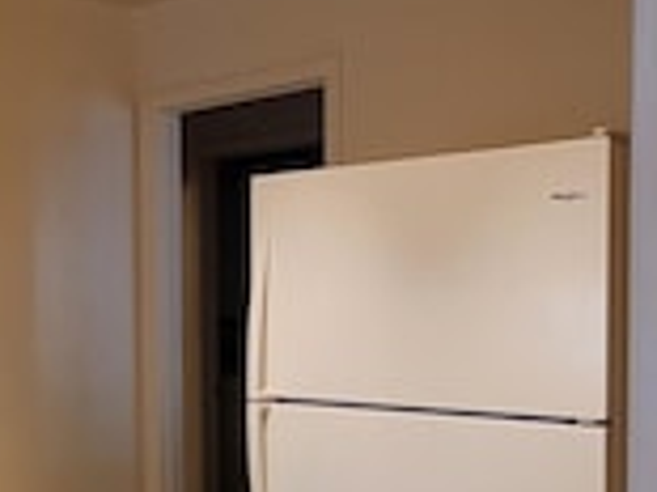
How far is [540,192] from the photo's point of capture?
2.31 meters

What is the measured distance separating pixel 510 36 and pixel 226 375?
8.93 ft

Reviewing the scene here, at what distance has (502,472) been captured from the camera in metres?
2.34

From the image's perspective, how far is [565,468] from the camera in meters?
2.28

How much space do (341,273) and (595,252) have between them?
1.69ft

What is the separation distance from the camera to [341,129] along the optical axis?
3.48 metres

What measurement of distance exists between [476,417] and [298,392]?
0.41 metres

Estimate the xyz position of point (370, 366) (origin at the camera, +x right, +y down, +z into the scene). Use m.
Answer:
(0.07, 0.26, 2.49)

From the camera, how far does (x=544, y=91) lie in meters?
3.17

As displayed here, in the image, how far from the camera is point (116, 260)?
3.84 m

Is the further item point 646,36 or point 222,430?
point 222,430

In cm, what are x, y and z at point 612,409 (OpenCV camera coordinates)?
(48, 30, 228)

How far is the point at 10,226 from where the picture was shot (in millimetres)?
3460

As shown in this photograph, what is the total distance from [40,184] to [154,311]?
630mm

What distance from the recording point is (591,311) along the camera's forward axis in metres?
2.27

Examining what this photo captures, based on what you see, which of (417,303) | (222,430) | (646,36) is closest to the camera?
(646,36)

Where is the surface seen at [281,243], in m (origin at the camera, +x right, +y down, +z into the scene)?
(-0.12, 0.00, 2.61)

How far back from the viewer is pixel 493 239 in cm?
236

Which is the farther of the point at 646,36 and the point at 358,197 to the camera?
the point at 358,197

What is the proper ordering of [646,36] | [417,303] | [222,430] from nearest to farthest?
[646,36], [417,303], [222,430]

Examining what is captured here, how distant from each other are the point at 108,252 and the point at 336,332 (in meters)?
1.50

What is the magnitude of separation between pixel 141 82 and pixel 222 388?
2.02m
